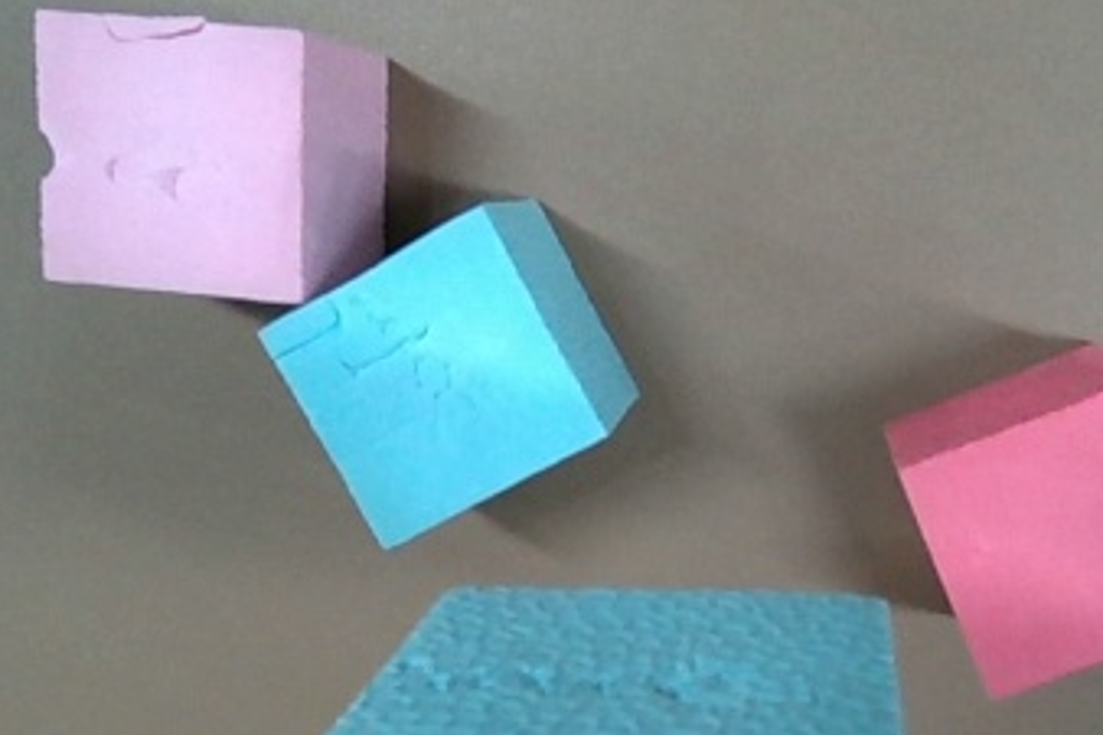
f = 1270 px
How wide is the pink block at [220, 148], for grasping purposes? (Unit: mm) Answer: 76 millimetres
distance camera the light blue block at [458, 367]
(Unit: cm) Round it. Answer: 29 centimetres
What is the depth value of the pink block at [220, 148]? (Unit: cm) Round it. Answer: 28 centimetres
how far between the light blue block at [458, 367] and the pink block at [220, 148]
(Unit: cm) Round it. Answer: 7 centimetres
